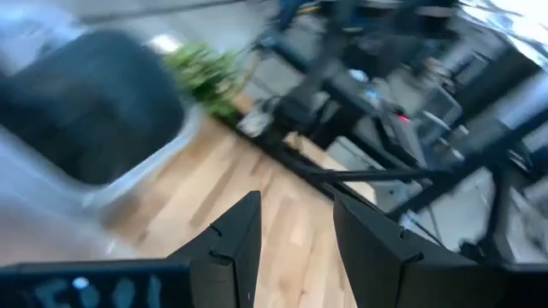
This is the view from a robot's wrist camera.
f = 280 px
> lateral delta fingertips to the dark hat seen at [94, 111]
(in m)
0.236 meters to the left
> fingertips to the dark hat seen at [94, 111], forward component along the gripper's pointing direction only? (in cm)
24.1 centimeters
